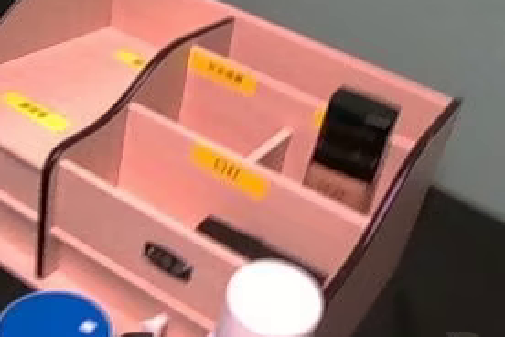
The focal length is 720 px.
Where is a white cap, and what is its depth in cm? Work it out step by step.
Location: (273, 314)
Endpoints: (225, 304), (314, 333)
Span in pixels = √((314 − 225)² + (333 − 304)²) = 94 px
Physical span ≈ 3.2 cm
Depth = focal length × physical span / span in pixels = 720 × 3.2 / 94 = 24.5 cm
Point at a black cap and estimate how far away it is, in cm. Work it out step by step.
Location: (357, 121)
Endpoints: (339, 172), (367, 98)
Span in pixels = √((367 − 339)² + (172 − 98)²) = 79 px
Physical span ≈ 4.4 cm
Depth = focal length × physical span / span in pixels = 720 × 4.4 / 79 = 40.1 cm
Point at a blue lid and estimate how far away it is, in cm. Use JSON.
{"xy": [53, 332], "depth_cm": 33.2}
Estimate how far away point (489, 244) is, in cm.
56.1
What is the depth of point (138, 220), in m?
0.37
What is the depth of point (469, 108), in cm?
60.1
